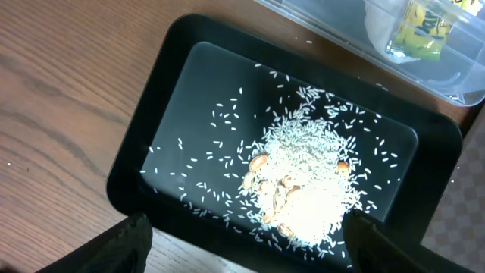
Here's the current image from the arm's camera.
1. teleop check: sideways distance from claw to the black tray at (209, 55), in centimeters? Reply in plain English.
To line the gripper up with the black tray at (209, 55), it needs to move 3.5 centimeters left.
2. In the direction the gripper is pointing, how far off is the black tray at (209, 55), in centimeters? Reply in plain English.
For the fingertips to be even with the black tray at (209, 55), the arm must advance 18.9 centimeters.
